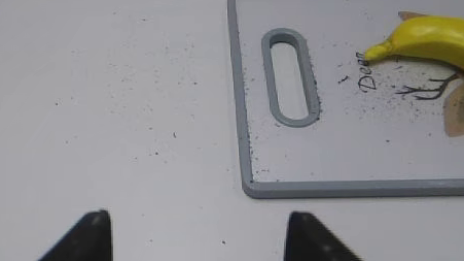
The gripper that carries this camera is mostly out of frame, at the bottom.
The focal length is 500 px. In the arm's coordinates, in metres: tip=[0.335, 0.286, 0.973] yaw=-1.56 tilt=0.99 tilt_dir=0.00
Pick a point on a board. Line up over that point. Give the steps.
Board: at (238, 90)
Going straight down, the gripper lands: below the image
Gap right in the image ≈ 0.040 m
Gap up in the image ≈ 0.225 m
Image right, in the arm's axes = (cos(yaw), sin(yaw)) = (cos(-1.56), sin(-1.56)) = (0.011, -1.000)
Image up, in the arm's axes = (-sin(yaw), cos(yaw)) = (1.000, 0.011)
Move = gap right · image right + gap up · image up = 0.040 · (0.011, -1.000) + 0.225 · (1.000, 0.011) = (0.225, -0.038) m
Goal = tip + move = (0.335, 0.286) + (0.225, -0.038) = (0.560, 0.248) m
Distance to move = √(0.225² + (-0.038)²) = 0.228 m
Lined up to begin with (within 0.02 m)? 0.228 ≥ 0.02, so no
